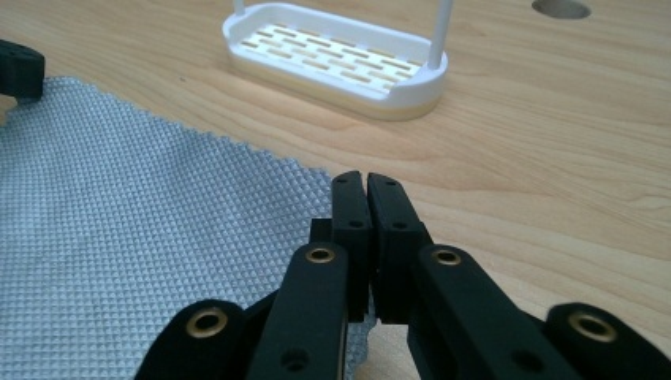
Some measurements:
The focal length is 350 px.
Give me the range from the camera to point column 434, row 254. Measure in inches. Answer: About 2.8 inches from the camera.
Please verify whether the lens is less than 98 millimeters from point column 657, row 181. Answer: no
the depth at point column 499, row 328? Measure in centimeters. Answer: Estimated at 5.2 centimeters.
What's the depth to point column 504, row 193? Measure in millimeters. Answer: About 171 millimeters from the camera.
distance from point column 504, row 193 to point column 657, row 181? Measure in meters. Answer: Close to 0.080 meters.
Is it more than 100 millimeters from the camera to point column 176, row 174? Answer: yes
